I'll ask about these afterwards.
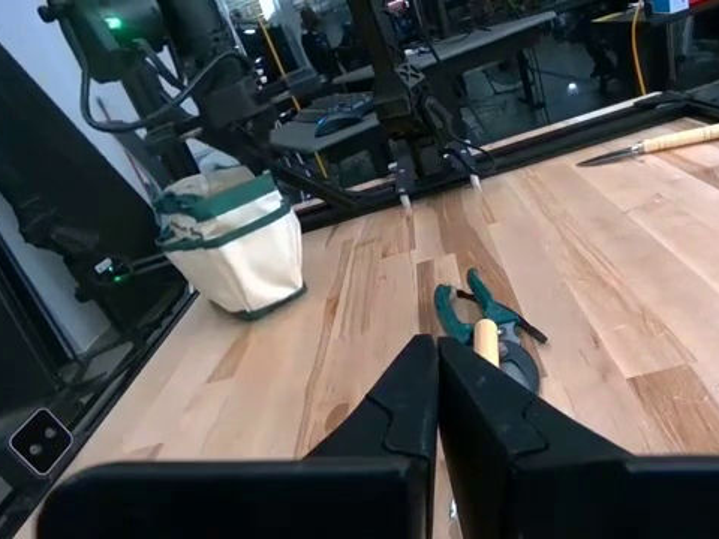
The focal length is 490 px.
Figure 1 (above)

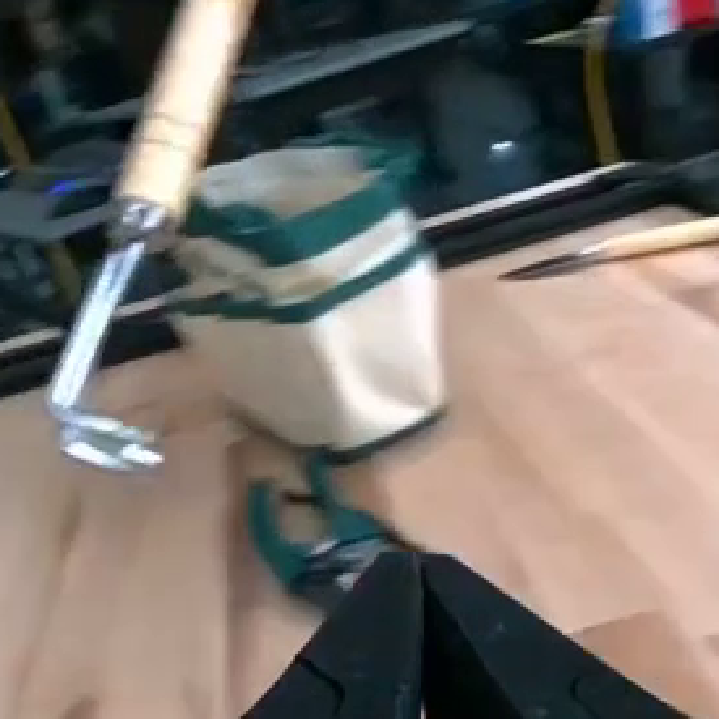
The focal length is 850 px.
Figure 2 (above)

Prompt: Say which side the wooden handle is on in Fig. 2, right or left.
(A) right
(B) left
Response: (B)

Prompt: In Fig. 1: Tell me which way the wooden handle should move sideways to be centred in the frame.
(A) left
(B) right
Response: (A)

